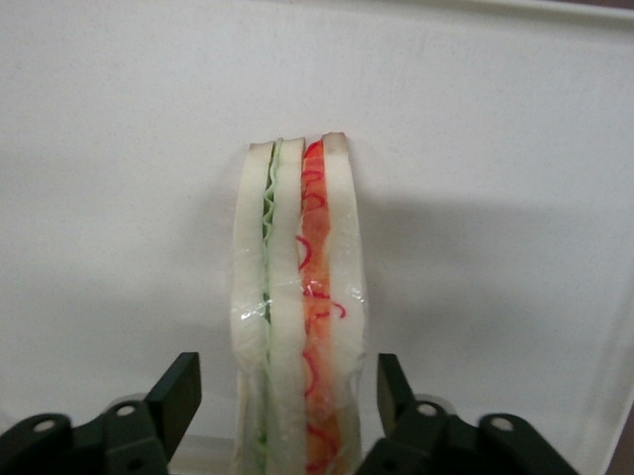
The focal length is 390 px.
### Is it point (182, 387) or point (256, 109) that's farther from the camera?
point (256, 109)

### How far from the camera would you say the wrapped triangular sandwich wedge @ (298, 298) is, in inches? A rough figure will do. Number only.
5

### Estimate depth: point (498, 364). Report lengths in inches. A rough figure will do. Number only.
9

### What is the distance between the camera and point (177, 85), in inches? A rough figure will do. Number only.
7

